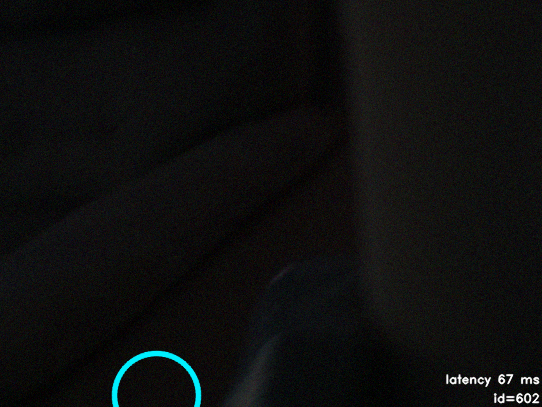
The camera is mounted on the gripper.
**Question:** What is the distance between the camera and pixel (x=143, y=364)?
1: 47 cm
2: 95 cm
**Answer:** 2

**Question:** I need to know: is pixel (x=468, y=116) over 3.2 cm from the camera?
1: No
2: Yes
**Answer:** 2

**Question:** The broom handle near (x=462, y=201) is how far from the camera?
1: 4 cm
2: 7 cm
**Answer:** 2

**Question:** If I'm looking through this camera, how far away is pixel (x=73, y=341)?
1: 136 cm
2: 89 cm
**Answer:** 2

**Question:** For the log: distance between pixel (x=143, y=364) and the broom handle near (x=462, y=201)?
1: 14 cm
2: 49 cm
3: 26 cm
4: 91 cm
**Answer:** 4

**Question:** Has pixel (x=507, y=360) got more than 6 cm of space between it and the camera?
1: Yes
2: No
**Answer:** 1

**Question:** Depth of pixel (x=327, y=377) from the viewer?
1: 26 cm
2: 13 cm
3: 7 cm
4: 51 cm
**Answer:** 3

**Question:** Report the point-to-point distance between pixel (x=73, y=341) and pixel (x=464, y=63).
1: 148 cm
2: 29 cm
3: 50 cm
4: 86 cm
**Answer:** 4

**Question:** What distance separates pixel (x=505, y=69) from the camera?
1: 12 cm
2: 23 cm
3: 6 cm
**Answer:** 3

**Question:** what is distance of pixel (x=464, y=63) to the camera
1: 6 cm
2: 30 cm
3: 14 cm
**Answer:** 1

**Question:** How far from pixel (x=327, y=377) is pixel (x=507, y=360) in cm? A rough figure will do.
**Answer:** 2 cm

